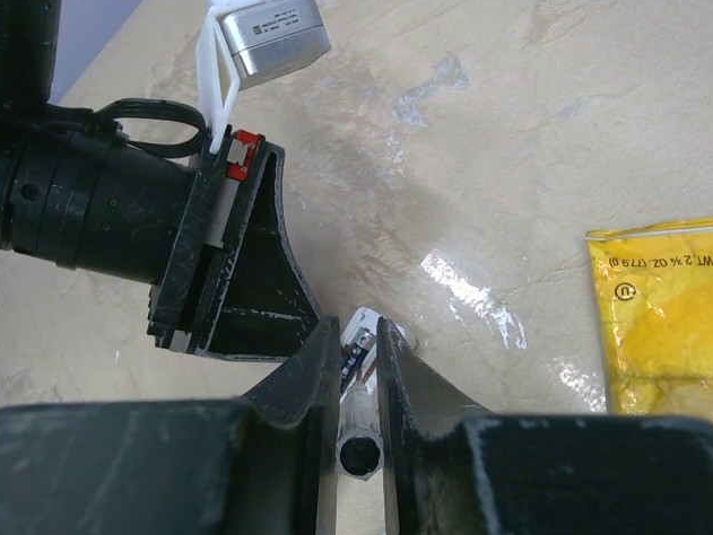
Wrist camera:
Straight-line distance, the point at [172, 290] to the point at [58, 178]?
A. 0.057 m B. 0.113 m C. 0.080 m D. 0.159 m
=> A. 0.057 m
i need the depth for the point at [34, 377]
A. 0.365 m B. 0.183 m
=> A. 0.365 m
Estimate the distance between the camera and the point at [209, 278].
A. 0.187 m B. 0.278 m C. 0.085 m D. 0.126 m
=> A. 0.187 m
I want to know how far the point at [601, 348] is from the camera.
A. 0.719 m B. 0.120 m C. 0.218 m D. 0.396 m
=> C. 0.218 m
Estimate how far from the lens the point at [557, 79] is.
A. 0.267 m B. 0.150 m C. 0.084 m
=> A. 0.267 m
